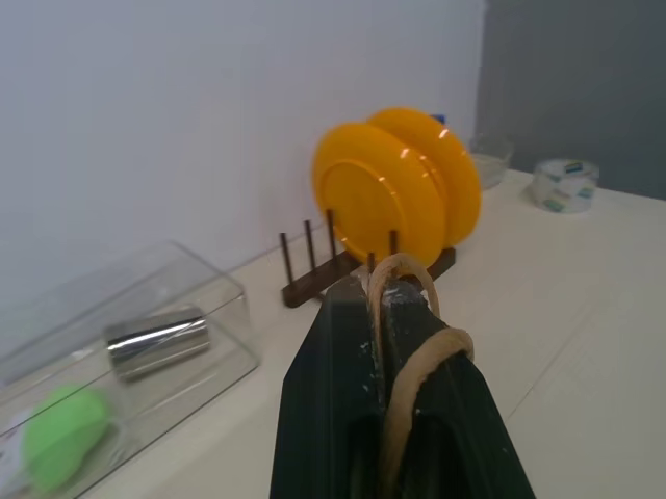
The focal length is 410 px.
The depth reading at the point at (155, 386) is 402 millimetres.
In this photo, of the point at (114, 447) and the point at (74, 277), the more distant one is the point at (74, 277).
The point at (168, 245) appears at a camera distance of 505 millimetres.
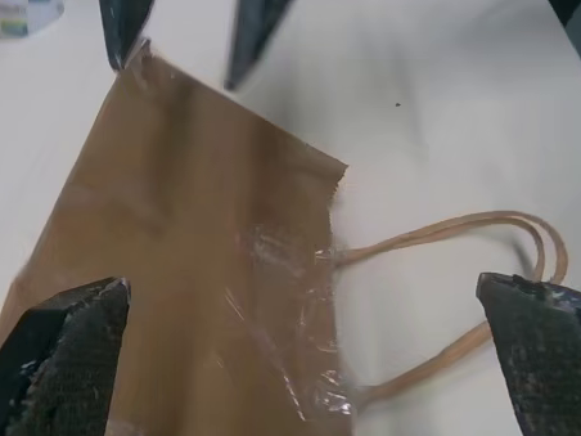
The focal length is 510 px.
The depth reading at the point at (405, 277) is 235 millimetres.
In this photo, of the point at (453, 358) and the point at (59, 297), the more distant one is the point at (453, 358).
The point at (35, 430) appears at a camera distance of 60 millimetres.
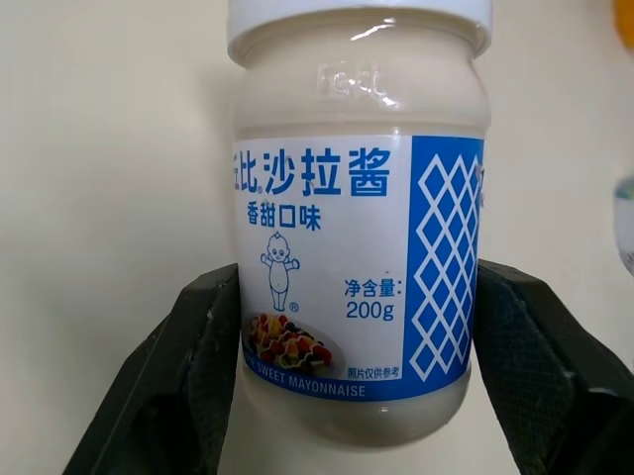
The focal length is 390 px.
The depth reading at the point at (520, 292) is 73 millimetres.
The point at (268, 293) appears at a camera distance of 78 millimetres.
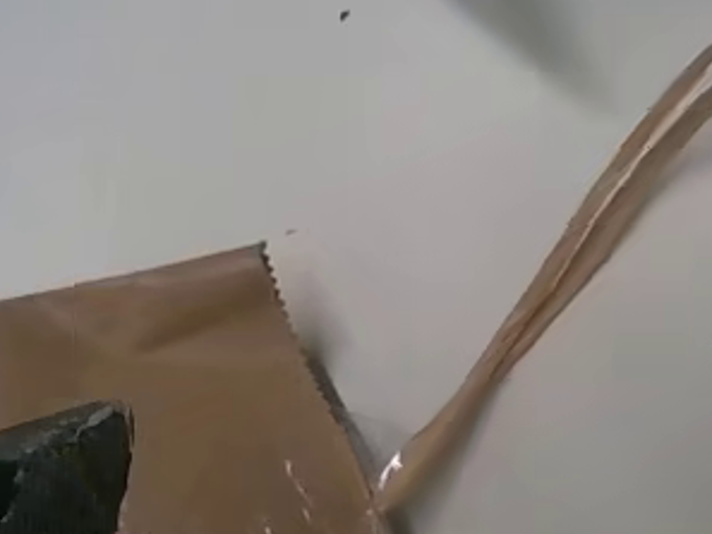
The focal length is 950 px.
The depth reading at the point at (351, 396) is 168 millimetres.
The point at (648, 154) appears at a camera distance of 147 millimetres.
